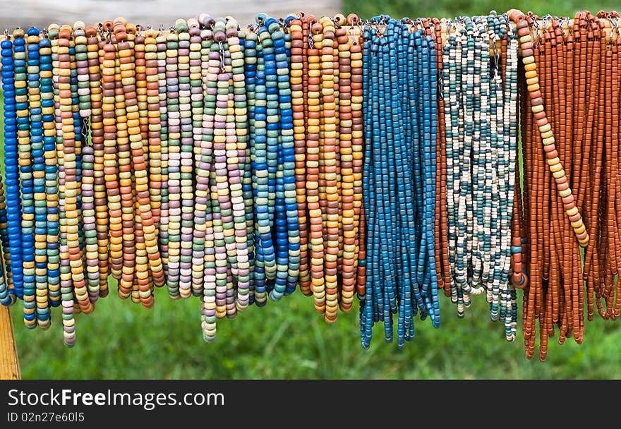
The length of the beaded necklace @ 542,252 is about 31.0 cm.
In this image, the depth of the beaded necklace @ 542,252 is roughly 114.3 cm.
